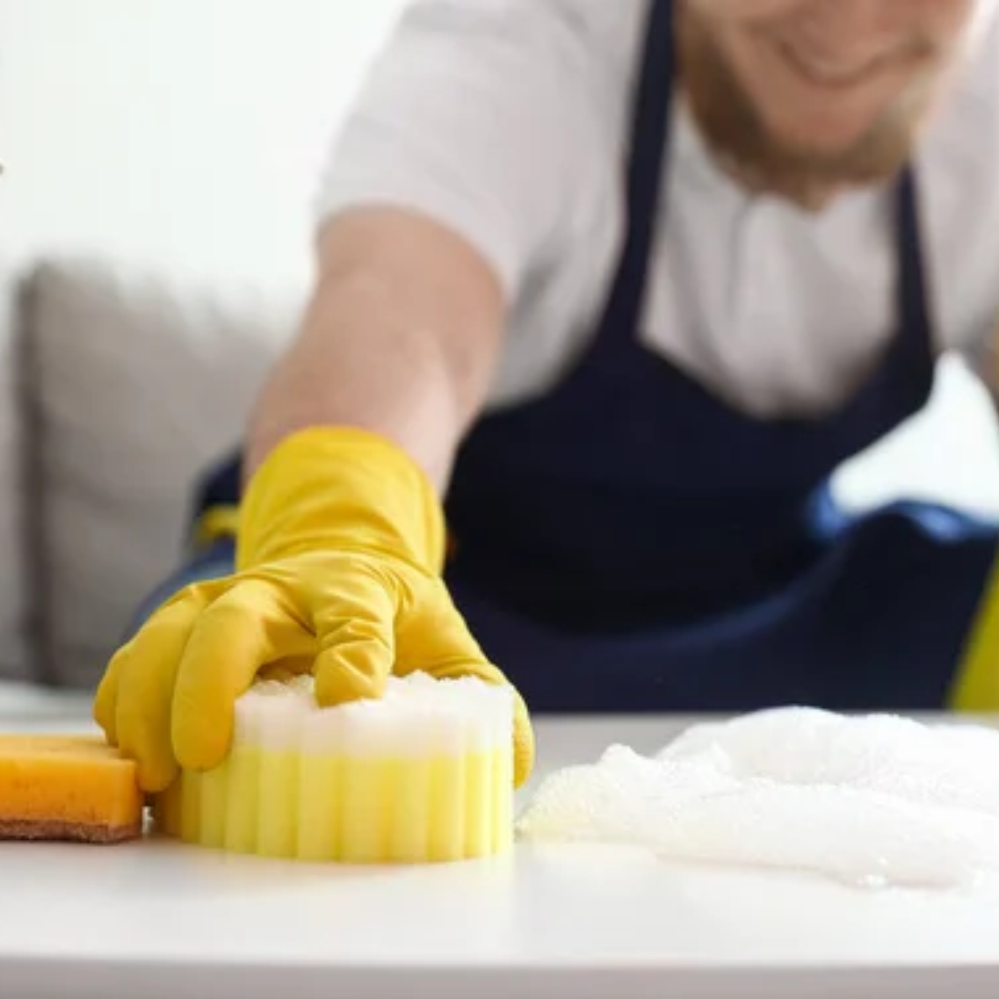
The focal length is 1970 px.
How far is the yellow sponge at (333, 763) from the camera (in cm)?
56.0
